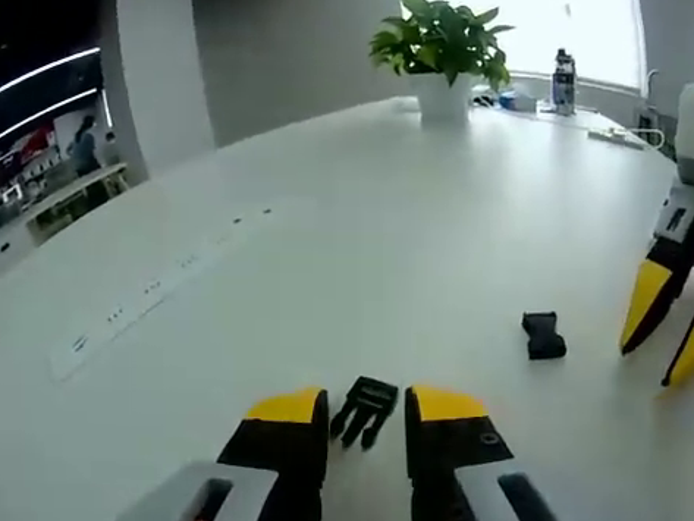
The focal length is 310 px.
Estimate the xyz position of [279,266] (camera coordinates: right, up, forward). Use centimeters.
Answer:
(-5.1, -0.5, 23.2)

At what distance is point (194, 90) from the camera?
2814mm

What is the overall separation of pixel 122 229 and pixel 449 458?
1.623 ft

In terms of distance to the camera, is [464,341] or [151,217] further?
[151,217]

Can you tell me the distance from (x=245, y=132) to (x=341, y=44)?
4.938 ft

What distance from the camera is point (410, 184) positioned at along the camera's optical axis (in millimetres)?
335

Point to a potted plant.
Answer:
(442, 46)

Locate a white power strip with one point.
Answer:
[621, 137]

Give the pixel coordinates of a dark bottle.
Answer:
(562, 81)

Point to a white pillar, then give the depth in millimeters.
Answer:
(156, 60), 2292 millimeters

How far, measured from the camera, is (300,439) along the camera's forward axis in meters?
0.07

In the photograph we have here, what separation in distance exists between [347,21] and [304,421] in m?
2.64

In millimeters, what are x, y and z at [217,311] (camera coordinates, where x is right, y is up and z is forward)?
(-87, -35, 194)

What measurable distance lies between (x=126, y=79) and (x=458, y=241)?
3.46 metres

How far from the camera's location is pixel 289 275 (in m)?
0.22

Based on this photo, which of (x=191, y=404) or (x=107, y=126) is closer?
(x=191, y=404)

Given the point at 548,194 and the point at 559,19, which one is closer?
the point at 548,194

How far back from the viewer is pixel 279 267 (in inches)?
9.00

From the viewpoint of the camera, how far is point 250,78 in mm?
2643

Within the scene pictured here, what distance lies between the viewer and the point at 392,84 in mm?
2042

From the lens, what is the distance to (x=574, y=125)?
0.63 metres
